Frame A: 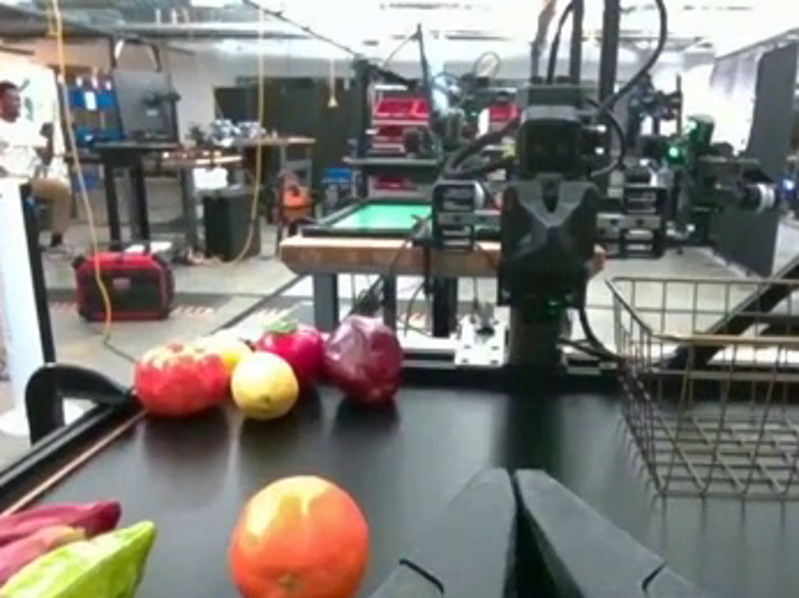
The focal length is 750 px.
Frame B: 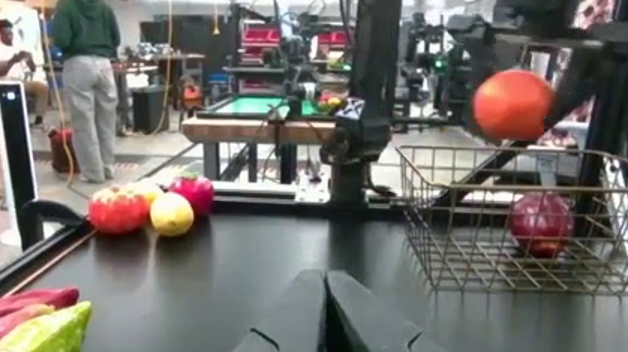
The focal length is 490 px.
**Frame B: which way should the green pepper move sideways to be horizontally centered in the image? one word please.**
Right.

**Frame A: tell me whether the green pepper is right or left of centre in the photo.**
Left.

